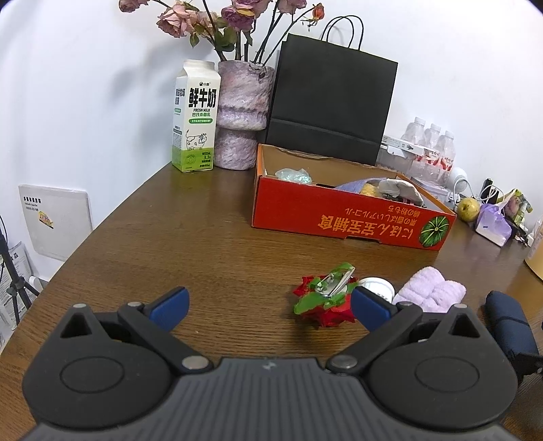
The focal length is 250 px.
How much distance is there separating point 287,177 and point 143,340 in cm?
34.5

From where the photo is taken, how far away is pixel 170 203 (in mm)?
359

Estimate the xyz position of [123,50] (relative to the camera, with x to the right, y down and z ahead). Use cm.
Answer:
(-39.8, -47.9, 47.7)

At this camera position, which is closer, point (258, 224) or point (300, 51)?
point (258, 224)

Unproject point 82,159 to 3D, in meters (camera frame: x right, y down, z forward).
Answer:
(-0.591, -0.211, 0.616)

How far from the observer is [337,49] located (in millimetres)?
424

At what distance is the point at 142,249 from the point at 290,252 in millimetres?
170

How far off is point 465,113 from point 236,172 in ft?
2.39

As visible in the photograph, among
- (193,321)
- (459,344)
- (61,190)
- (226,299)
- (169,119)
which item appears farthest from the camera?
(61,190)

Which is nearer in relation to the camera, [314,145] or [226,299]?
[226,299]

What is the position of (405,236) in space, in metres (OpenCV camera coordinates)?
(0.204, 0.016, 0.343)

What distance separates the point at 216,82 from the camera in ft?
1.41

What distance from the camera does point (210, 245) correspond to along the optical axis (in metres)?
0.28

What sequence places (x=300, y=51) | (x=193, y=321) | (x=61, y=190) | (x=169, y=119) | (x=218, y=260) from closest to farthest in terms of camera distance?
(x=193, y=321), (x=218, y=260), (x=300, y=51), (x=169, y=119), (x=61, y=190)

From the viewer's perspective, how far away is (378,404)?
42 millimetres

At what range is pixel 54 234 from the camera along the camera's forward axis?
2.391 feet

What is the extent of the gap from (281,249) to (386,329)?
22.5cm

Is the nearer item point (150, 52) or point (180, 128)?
point (180, 128)

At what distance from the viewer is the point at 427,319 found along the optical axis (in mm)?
81

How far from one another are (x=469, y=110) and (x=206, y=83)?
2.547 ft

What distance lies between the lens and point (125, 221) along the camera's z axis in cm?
29.5

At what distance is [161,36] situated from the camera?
47.2 cm

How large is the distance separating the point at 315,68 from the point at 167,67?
14.71 inches
